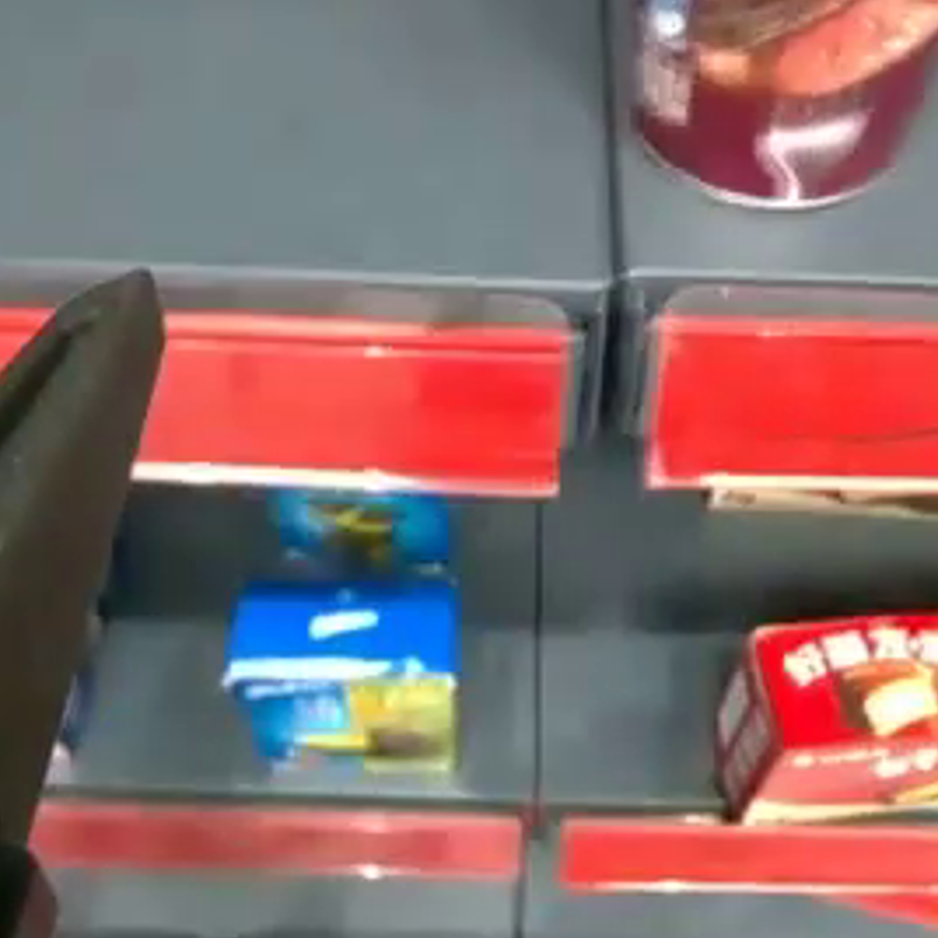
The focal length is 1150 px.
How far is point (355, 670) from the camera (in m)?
0.484
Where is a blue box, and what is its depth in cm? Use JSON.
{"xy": [341, 645], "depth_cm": 48.9}
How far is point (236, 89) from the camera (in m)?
0.278
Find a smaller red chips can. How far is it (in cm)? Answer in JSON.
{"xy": [901, 712], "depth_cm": 49.4}
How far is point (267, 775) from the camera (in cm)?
57.7
